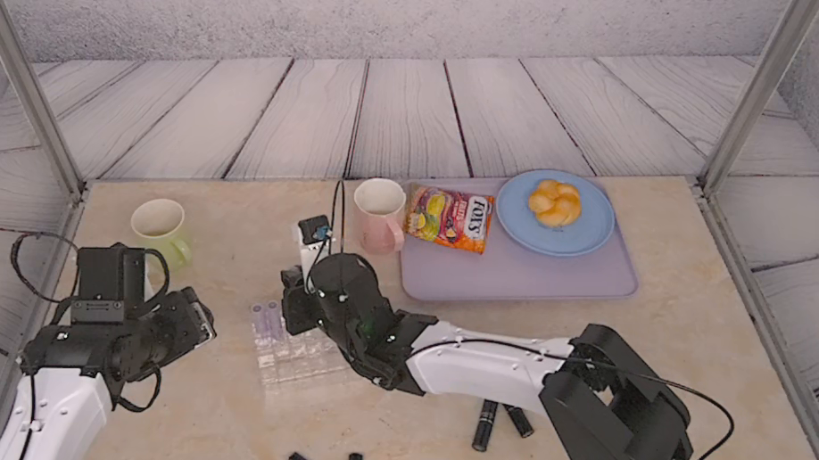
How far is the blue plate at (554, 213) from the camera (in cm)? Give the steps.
Edges: (494, 213), (614, 213)
Actual span ≈ 20.3 cm
Apparent span = 614 − 494 = 120 px
Focal length ≈ 670 px
Distance from the camera = focal length × actual span / apparent span = 670 × 20.3 / 120 = 113.3 cm
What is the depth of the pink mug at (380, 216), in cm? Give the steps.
Edges: (380, 177), (380, 255)
Actual span ≈ 12.5 cm
Apparent span = 255 − 177 = 78 px
Distance from the camera = focal length × actual span / apparent span = 670 × 12.5 / 78 = 107.4 cm
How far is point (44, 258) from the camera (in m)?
1.185
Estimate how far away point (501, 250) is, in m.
1.121
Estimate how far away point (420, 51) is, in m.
1.068
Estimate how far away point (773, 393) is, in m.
0.963
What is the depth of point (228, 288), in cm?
108.9
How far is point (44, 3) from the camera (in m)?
1.003
